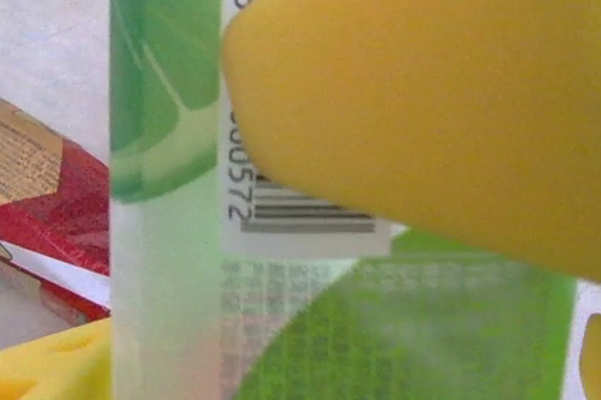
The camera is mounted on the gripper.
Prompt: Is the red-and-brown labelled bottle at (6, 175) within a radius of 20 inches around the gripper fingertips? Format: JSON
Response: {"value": true}

